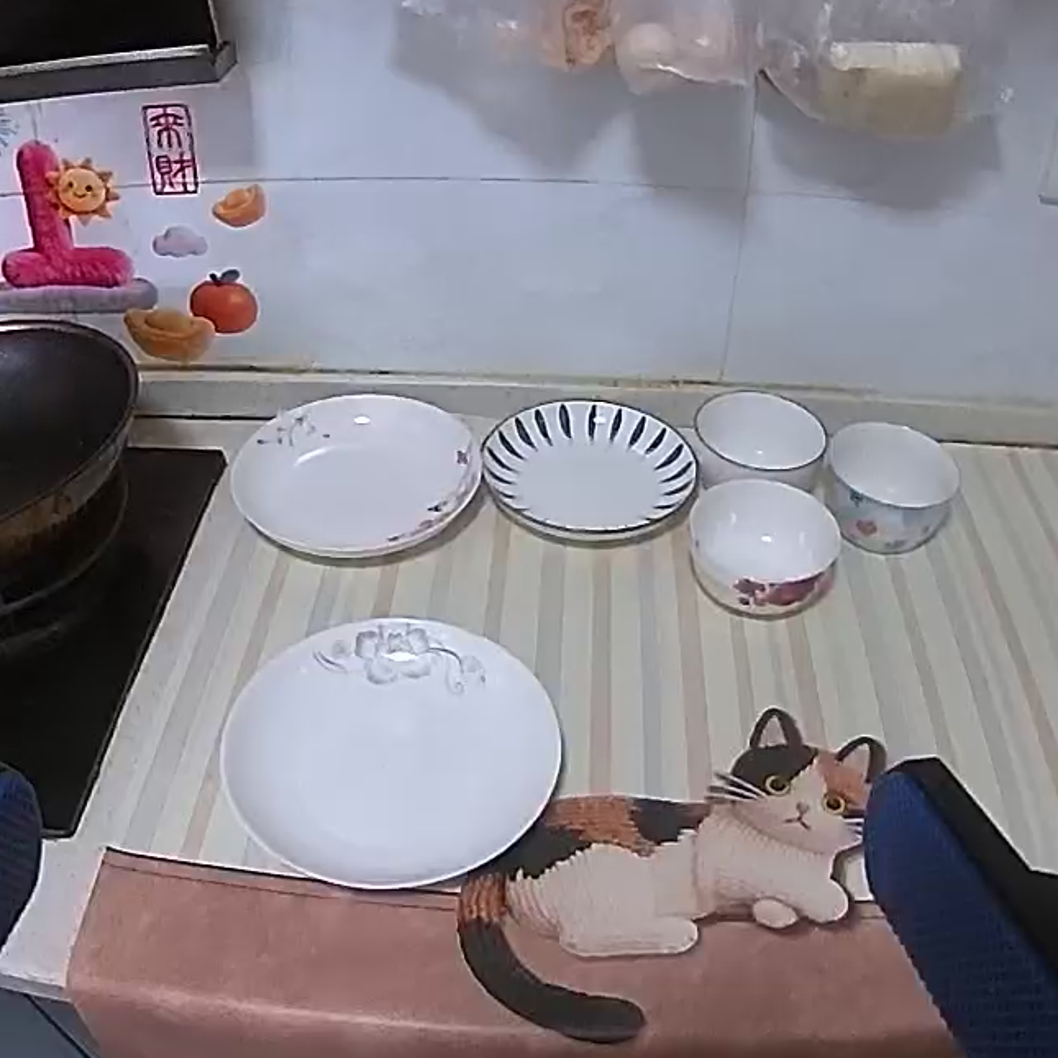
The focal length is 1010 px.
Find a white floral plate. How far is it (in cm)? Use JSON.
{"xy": [353, 478], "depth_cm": 87.4}
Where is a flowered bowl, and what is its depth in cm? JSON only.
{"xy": [889, 486], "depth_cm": 75.2}
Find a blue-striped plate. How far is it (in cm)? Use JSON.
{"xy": [591, 469], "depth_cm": 87.3}
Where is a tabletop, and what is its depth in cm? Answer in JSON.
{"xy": [985, 670], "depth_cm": 67.2}
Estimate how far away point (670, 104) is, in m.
0.745
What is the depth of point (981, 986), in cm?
8.0
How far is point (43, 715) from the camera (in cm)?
66.0
